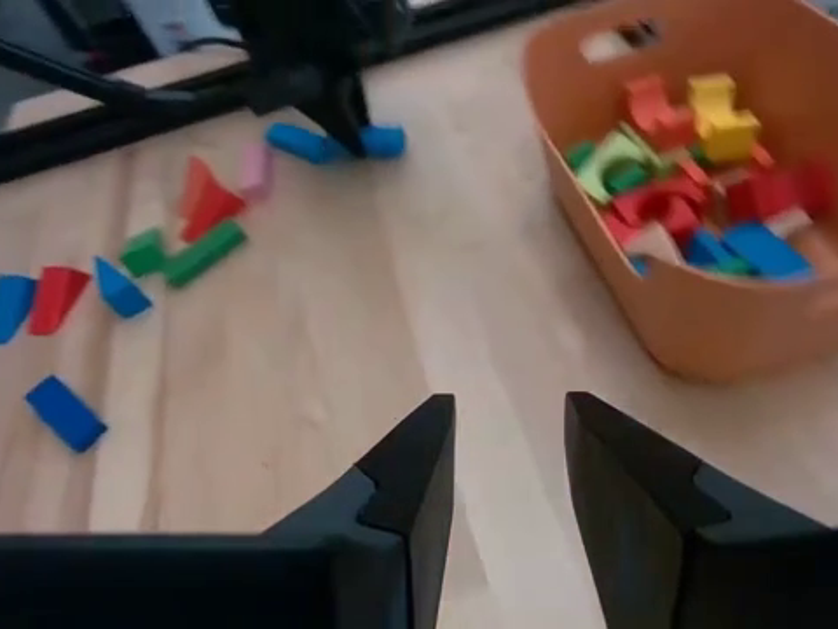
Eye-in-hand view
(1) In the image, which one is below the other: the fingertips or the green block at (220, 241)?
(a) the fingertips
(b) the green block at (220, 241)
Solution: a
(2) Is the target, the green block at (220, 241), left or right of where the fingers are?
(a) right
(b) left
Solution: b
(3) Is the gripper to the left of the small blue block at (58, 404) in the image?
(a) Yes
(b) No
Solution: b
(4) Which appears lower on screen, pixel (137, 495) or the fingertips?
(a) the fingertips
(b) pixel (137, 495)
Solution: b
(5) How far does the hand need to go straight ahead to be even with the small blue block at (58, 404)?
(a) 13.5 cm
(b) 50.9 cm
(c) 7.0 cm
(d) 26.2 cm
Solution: d
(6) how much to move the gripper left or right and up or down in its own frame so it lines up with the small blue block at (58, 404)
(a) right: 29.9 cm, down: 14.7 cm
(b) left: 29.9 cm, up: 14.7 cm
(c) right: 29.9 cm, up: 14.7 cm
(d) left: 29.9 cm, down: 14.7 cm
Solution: d
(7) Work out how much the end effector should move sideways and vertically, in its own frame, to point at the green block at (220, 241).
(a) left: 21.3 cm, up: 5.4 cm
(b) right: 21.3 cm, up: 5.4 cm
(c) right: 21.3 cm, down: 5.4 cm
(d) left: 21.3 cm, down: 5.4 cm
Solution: d
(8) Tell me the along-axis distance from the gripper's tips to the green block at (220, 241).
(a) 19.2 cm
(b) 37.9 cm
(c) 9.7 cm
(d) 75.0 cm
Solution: b
